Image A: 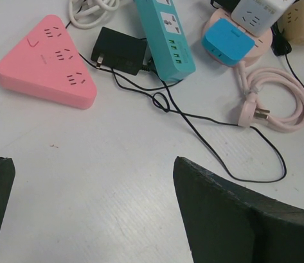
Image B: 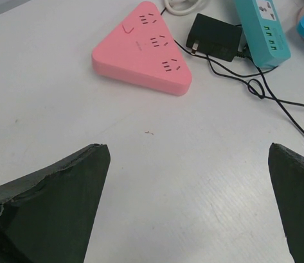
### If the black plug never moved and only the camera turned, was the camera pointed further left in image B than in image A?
yes

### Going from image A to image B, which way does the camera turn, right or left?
left

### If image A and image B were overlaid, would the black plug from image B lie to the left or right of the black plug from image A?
right

